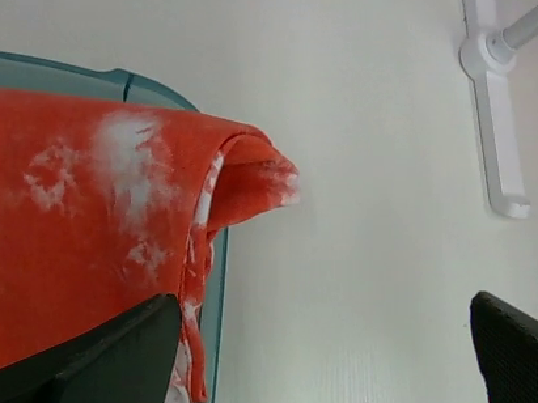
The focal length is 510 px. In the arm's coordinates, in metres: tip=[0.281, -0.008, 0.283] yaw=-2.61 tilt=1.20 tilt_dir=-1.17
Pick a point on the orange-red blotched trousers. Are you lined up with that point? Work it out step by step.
Orange-red blotched trousers: at (37, 200)
Where the gripper would land if lowered straight down: (210, 366)
Gap right in the image: about -0.110 m
Gap up in the image: about 0.074 m
Image right, in the arm's axes = (cos(yaw), sin(yaw)) = (cos(-2.61), sin(-2.61)) = (-0.862, -0.507)
Image up, in the arm's axes = (-sin(yaw), cos(yaw)) = (0.507, -0.862)
Move = gap right * image right + gap up * image up = -0.110 * (-0.862, -0.507) + 0.074 * (0.507, -0.862) = (0.132, -0.008) m
New position = tip + move = (0.281, -0.008) + (0.132, -0.008) = (0.413, -0.016) m
Distance to move = sqrt(0.132^2 + (-0.008)^2) = 0.132 m
Lined up (within 0.02 m)? 0.132 >= 0.02, so no
